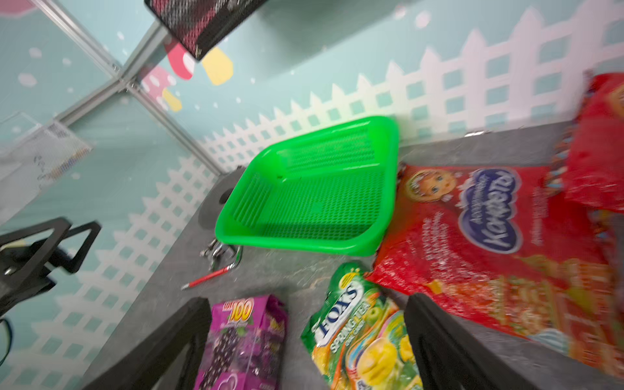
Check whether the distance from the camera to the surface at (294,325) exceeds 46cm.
No.

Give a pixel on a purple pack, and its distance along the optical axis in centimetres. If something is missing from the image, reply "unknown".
(243,340), 32.0cm

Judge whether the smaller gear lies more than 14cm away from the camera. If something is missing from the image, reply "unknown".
unknown

